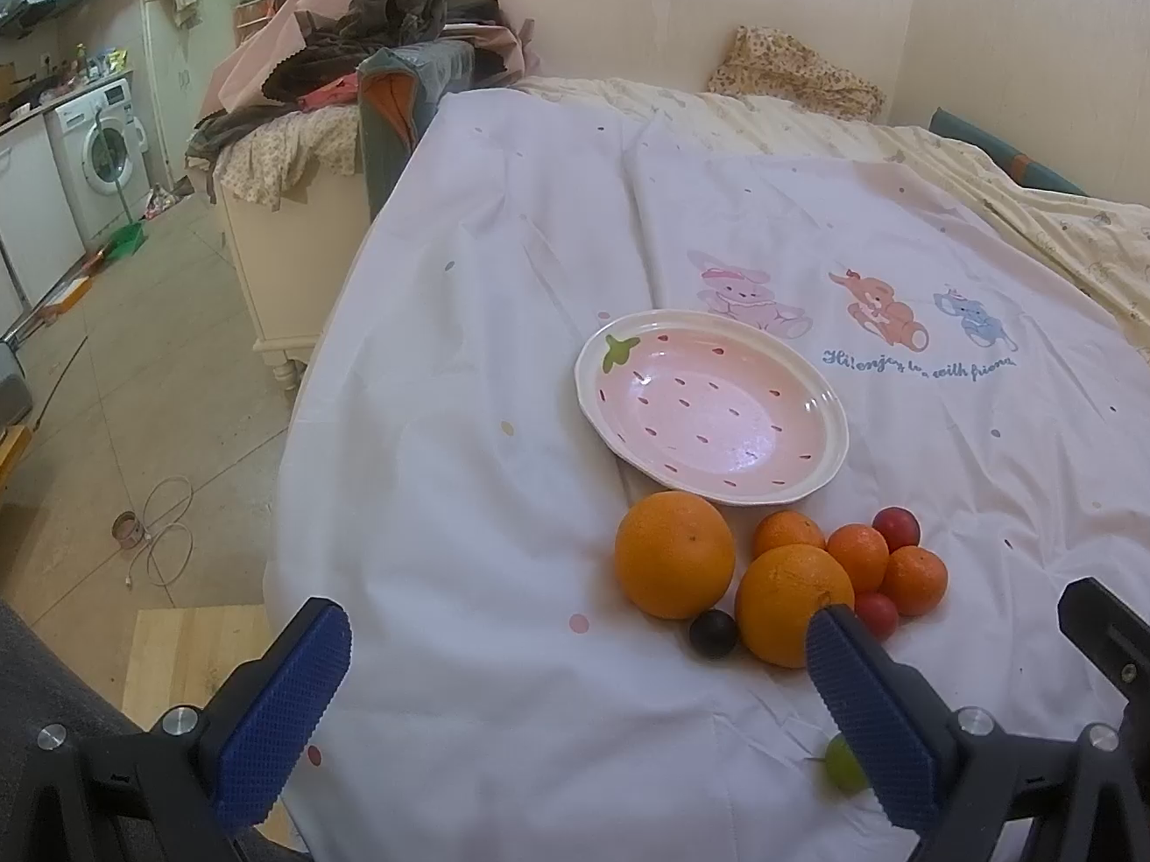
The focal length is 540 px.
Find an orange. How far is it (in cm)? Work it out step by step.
Position in the image: (672, 559)
Opposite edges: (674, 491), (674, 619)
Size in pixels = 619 − 491 = 128 px
Actual size ≈ 6.3 cm
Distance = focal length × actual size ÷ size in pixels = 540 × 6.3 ÷ 128 = 26.6 cm
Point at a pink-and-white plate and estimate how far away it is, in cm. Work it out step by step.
Position in the image: (701, 401)
Opposite edges: (579, 355), (844, 459)
Size in pixels = √((844 − 579)² + (459 − 355)²) = 285 px
Actual size ≈ 19.7 cm
Distance = focal length × actual size ÷ size in pixels = 540 × 19.7 ÷ 285 = 37.3 cm
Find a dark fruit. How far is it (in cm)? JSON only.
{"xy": [711, 630], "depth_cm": 24.3}
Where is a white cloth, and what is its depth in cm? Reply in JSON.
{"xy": [517, 792], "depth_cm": 18.8}
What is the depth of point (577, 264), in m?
0.49
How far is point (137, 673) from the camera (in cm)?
49.1
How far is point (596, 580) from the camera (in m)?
0.27
